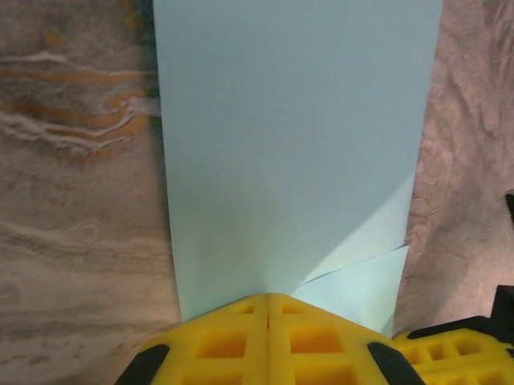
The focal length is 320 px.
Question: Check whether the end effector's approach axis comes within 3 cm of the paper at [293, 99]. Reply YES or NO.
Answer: NO

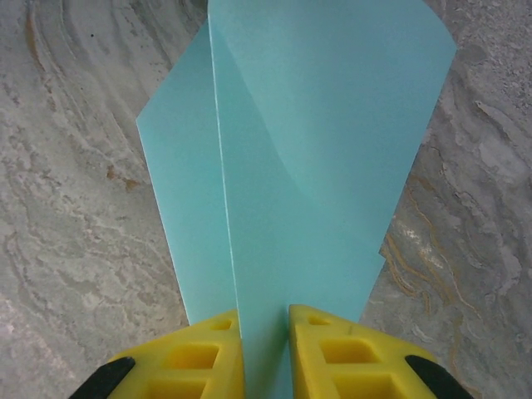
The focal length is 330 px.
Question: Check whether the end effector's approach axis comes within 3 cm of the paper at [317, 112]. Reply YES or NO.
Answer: NO

